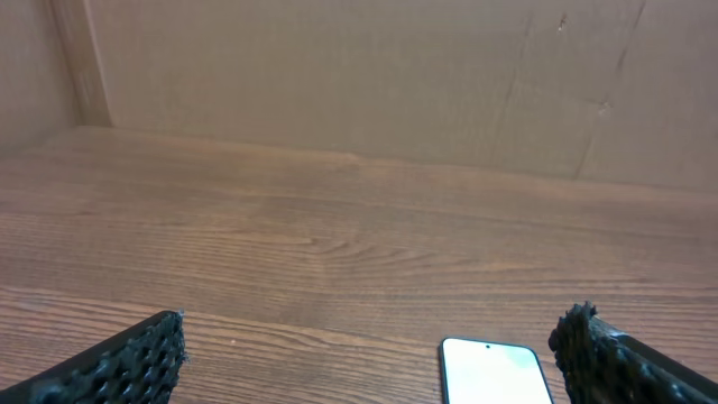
For this photo, is the plain tan wall at (336, 77) or the spot at pixel (266, 235) closer to the camera? the spot at pixel (266, 235)
The plain tan wall at (336, 77) to the spot at pixel (523, 220), how far? 13.5 in
Which of the spot at pixel (523, 220) or the spot at pixel (666, 379) is the shorter distance from the camera? the spot at pixel (666, 379)
i need the depth for the spot at pixel (62, 136) 23.6 in
